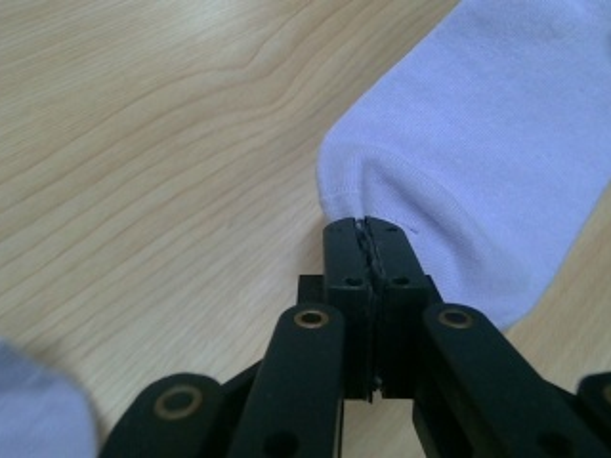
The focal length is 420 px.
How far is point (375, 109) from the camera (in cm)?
13.2
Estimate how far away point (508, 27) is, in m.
0.138
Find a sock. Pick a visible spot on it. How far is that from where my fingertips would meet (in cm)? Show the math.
Where the fingertips would meet: pixel (352, 256), depth ≈ 11.4 cm
Sock: pixel (476, 151), depth ≈ 13.1 cm
Forward = object depth − fingertip depth = 13.1 − 11.4 = 1.7 cm
Right of the fingertips ≈ 4.1 cm
Down from the fingertips ≈ -3.2 cm
Distance = √(forward² + right² + down²) = √(1.7² + 4.1² + (-3.2)²) = 5.5 cm
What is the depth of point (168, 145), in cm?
17.1
